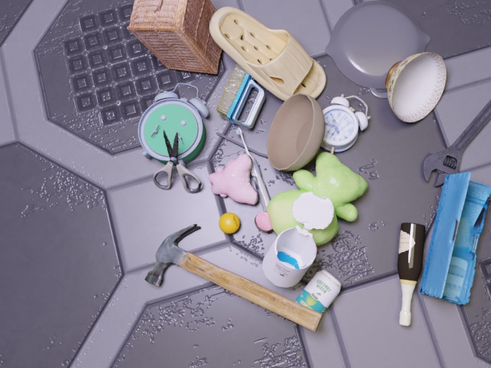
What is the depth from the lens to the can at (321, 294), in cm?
110.2
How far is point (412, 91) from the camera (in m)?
1.145
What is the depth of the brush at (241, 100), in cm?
119.3
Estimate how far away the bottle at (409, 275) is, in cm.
111.6
